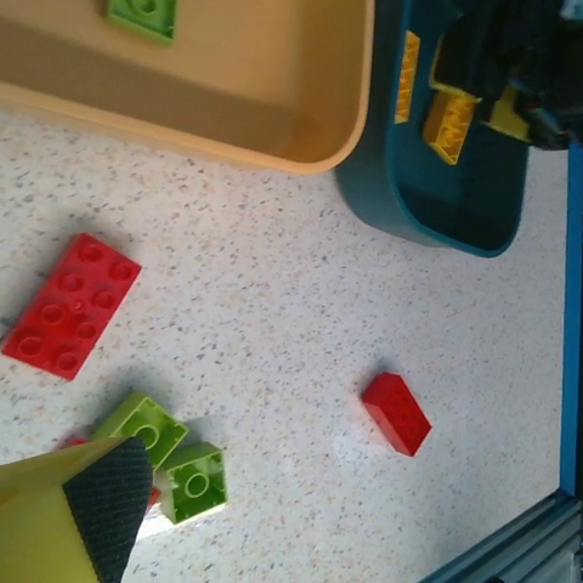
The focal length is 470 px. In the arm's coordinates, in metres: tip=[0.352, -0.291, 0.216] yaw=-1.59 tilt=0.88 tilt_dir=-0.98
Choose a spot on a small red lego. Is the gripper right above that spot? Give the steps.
Small red lego: at (54, 337)
Where the gripper would land: (87, 353)
Offset right in the picture ≈ -0.018 m
Offset up in the picture ≈ 0.011 m
Picture right, in the arm's axes = (cos(yaw), sin(yaw)) = (cos(-1.59), sin(-1.59)) = (-0.019, -1.000)
Picture up, in the arm's axes = (-sin(yaw), cos(yaw)) = (1.000, -0.019)
Move = offset right × picture right + offset up × picture up = -0.018 × (-0.019, -1.000) + 0.011 × (1.000, -0.019) = (0.011, 0.018) m
New position = tip + move = (0.352, -0.291) + (0.011, 0.018) = (0.363, -0.273) m
Length of the move = √(0.011² + 0.018²) = 0.021 m
Lined up (within 0.02 m)? 0.021 ≥ 0.02, so no
